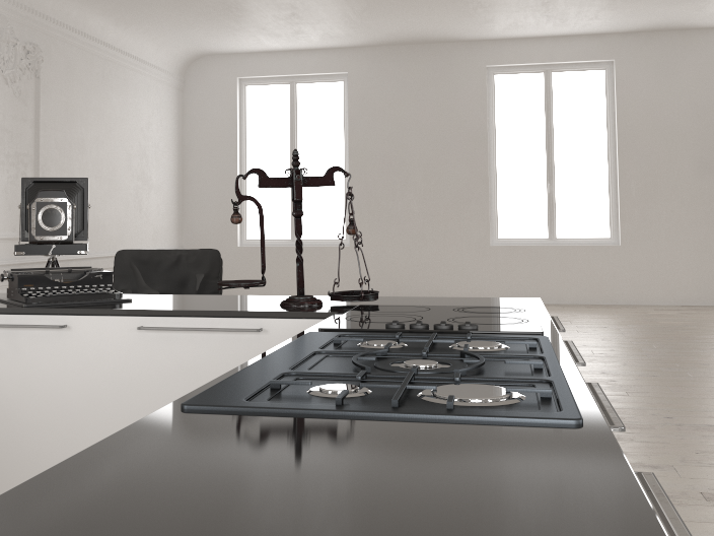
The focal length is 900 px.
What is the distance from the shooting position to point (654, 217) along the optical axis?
41.9ft

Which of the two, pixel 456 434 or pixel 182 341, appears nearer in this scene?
pixel 456 434

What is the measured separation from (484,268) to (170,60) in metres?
5.54

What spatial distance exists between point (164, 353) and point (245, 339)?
0.25m

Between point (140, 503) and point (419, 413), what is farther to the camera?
point (419, 413)

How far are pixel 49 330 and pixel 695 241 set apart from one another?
1148 cm

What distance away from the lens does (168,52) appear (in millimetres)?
12747

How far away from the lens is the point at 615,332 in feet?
31.7

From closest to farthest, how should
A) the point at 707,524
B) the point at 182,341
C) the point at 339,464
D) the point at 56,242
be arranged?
the point at 339,464 < the point at 182,341 < the point at 707,524 < the point at 56,242

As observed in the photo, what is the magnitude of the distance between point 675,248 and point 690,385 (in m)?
6.64

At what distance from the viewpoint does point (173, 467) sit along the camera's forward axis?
0.93 metres

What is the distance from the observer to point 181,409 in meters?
1.21

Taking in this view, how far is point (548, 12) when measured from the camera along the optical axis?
1134cm

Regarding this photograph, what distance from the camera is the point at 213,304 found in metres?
2.84

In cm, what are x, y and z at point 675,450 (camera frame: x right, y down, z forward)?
(158, 89, 471)

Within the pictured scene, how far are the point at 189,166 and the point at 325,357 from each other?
1252 cm

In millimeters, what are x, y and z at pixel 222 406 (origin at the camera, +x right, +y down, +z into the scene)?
(-179, 182, 1206)

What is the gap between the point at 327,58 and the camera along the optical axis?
1339 cm

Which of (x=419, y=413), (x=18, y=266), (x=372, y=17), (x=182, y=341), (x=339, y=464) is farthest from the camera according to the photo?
(x=372, y=17)

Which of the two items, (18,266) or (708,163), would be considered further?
(708,163)

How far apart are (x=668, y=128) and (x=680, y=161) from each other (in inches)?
19.2

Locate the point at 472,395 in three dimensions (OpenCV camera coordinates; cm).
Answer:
(16, 17, 128)

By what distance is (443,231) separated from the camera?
1324cm
